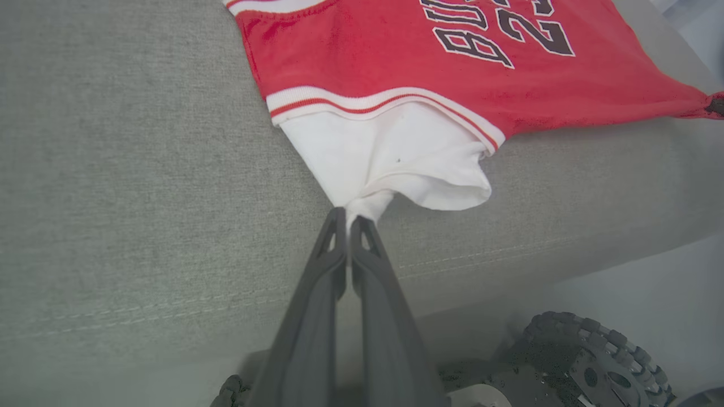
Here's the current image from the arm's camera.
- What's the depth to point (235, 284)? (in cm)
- Approximately 14.0 cm.
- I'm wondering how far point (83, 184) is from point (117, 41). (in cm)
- Approximately 8.8 cm.
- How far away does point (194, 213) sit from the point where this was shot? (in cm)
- Approximately 14.2 cm.
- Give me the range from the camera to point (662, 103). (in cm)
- Approximately 26.2 cm.
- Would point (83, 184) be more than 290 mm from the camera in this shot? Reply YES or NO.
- NO.
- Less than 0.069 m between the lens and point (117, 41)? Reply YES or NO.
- NO.
